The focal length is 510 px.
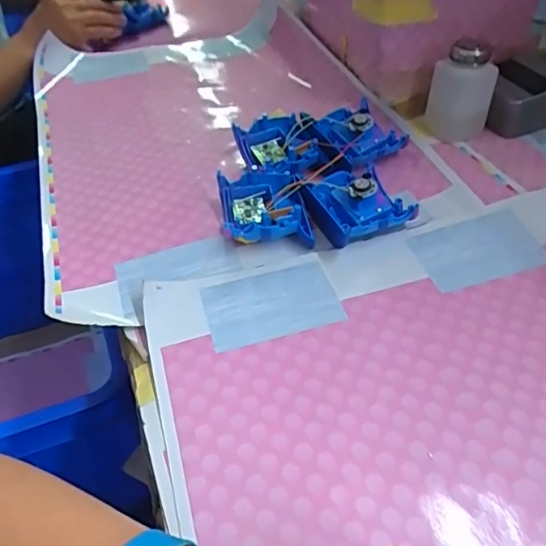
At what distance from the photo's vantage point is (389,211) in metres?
0.462

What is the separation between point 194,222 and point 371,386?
0.239 meters

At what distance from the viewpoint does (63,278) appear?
0.461m

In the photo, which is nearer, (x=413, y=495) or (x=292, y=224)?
(x=413, y=495)

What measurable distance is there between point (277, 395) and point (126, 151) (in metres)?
0.382

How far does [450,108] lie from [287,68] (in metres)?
0.281

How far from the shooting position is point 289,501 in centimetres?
31.2

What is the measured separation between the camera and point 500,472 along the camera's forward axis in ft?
1.048

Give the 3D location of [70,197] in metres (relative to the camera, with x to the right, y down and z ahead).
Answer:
(-0.218, -0.082, 0.549)

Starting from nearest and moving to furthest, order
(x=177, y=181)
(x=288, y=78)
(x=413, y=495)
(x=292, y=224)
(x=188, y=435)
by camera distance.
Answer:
(x=413, y=495), (x=188, y=435), (x=292, y=224), (x=177, y=181), (x=288, y=78)

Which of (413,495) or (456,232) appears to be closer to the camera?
(413,495)

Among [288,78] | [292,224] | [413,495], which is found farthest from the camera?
[288,78]

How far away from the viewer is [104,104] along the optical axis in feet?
2.244

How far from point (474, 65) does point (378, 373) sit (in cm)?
36.5

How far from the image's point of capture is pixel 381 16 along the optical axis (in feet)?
1.782

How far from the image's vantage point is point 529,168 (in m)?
0.547

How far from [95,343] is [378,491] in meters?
0.743

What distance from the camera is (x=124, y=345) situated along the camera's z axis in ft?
1.347

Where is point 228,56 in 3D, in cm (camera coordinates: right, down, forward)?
(-7.0, -33.8, 79.6)

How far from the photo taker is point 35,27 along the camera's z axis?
76.7cm

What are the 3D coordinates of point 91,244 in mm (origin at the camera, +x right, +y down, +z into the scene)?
(-174, -28, 491)

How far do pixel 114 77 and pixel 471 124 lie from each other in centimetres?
49.1

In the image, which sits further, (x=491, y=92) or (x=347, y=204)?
(x=491, y=92)
